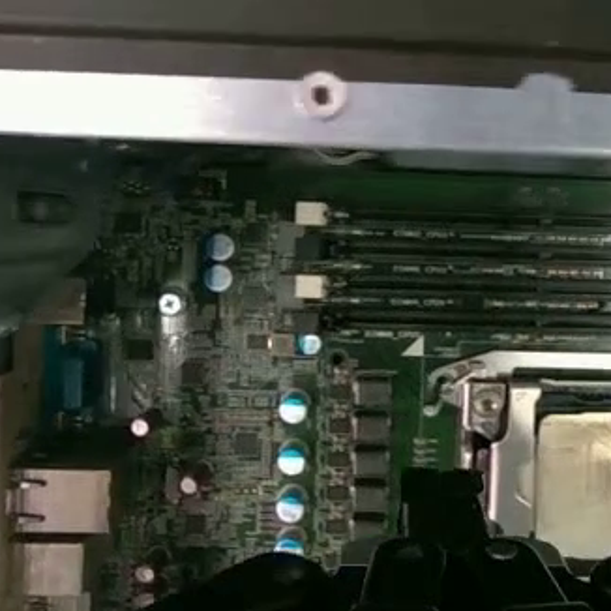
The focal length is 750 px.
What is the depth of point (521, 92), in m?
0.076
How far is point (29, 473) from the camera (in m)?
0.189
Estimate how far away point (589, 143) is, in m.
0.077
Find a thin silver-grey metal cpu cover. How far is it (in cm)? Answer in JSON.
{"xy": [495, 450], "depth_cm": 21.9}
